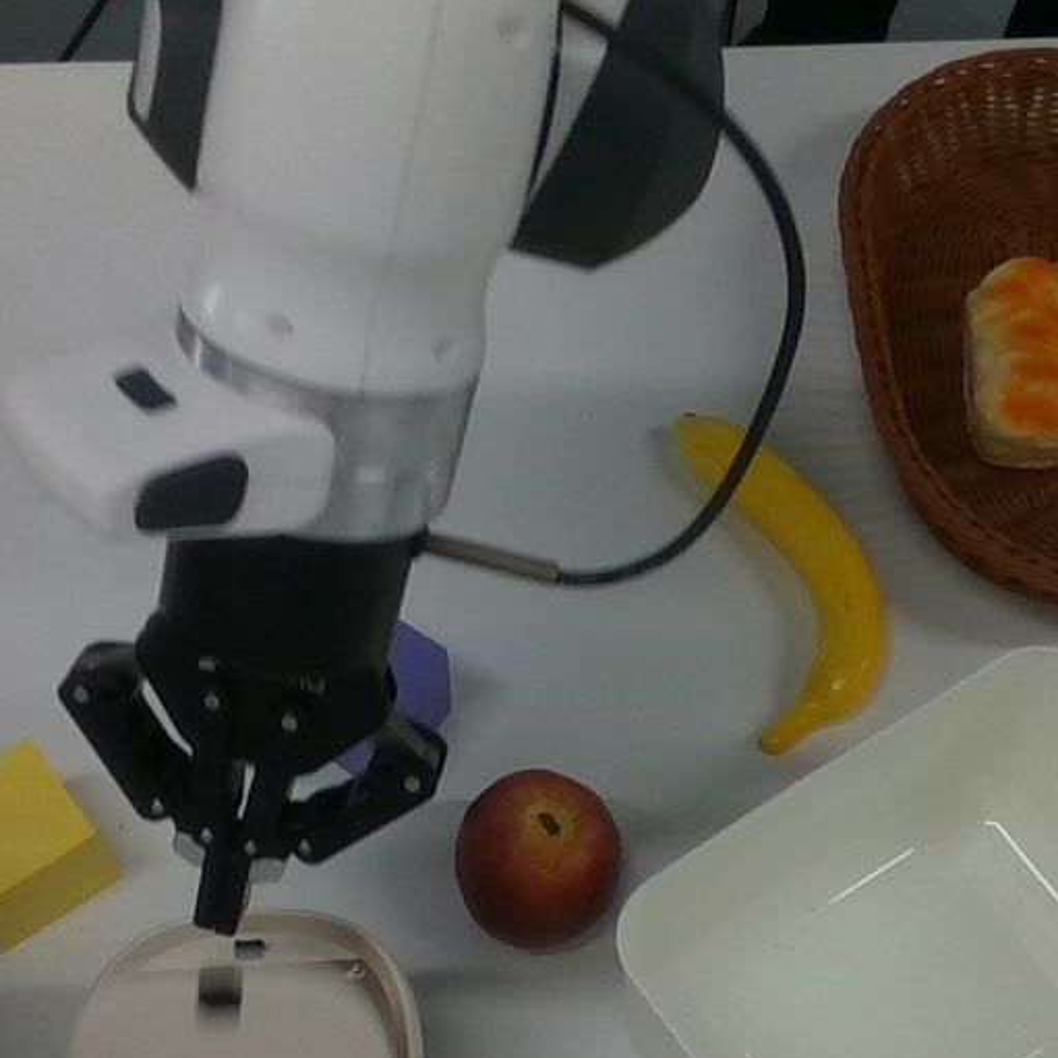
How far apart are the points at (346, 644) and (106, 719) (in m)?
0.098
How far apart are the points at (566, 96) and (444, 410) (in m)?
0.110
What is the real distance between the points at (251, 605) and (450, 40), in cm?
17.4
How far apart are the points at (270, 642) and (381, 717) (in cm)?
5.7
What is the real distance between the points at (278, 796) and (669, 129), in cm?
24.3
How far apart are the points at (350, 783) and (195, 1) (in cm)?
25.3
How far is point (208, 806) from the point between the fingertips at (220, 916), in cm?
5.9
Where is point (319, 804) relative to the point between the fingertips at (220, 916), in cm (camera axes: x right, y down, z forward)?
3.9, -4.1, -2.4
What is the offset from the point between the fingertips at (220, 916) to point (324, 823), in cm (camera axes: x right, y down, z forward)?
4.3, -3.5, -4.5
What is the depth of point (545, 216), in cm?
57.5
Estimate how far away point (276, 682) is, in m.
0.556
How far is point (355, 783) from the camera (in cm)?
62.5
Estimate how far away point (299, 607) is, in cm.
54.1
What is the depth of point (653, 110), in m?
0.556
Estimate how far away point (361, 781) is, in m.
0.623
